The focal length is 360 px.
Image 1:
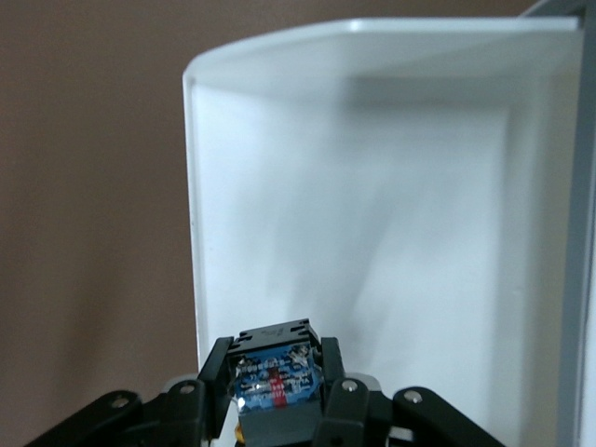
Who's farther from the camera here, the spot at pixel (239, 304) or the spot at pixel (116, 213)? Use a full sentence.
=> Measured from the camera, the farther of the spot at pixel (239, 304) and the spot at pixel (116, 213) is the spot at pixel (116, 213).
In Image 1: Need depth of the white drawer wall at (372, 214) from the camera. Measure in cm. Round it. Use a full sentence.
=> The white drawer wall at (372, 214) sits 21 centimeters from the camera.
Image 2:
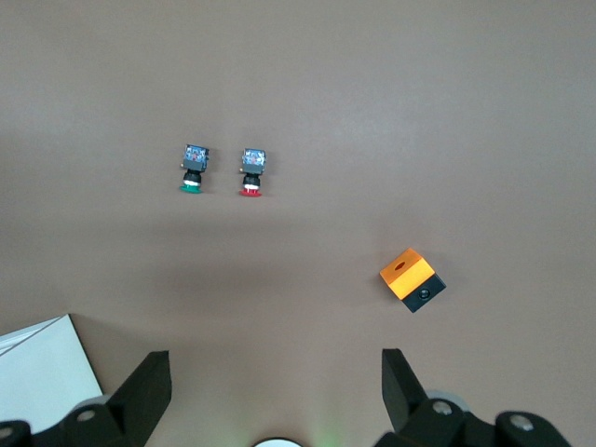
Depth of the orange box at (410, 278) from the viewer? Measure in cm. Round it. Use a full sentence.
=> The camera sees the orange box at (410, 278) at a depth of 58 centimeters.
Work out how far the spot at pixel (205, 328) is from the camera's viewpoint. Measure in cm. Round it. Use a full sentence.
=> The estimated depth of the spot at pixel (205, 328) from the camera is 68 centimeters.
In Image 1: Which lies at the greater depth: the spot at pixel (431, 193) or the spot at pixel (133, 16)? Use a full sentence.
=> Comparing the spot at pixel (133, 16) and the spot at pixel (431, 193), the more distant object is the spot at pixel (133, 16).
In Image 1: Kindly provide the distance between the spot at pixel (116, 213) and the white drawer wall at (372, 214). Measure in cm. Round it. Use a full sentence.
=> Measured point to point, the spot at pixel (116, 213) and the white drawer wall at (372, 214) are 32 centimeters apart.
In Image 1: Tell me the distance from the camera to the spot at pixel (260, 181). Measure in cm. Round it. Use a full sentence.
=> From where the picture was taken, the spot at pixel (260, 181) is about 21 centimeters away.
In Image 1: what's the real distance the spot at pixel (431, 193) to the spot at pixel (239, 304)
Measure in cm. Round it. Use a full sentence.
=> The 3D distance between the spot at pixel (431, 193) and the spot at pixel (239, 304) comes to 13 centimeters.
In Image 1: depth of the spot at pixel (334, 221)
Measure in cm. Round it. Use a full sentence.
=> The picture puts the spot at pixel (334, 221) at a depth of 21 centimeters.
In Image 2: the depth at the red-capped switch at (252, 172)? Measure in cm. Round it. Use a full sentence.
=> Relative to the camera, the red-capped switch at (252, 172) sits at a depth of 61 centimeters.
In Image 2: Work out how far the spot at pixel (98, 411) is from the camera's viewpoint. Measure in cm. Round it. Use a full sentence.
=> The camera's distance to the spot at pixel (98, 411) comes out to 11 centimeters.
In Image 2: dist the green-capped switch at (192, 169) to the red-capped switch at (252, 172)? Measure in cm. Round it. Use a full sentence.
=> Taking depth into account, the green-capped switch at (192, 169) and the red-capped switch at (252, 172) are 10 centimeters apart.
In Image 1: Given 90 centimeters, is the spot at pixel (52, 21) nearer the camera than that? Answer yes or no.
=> yes
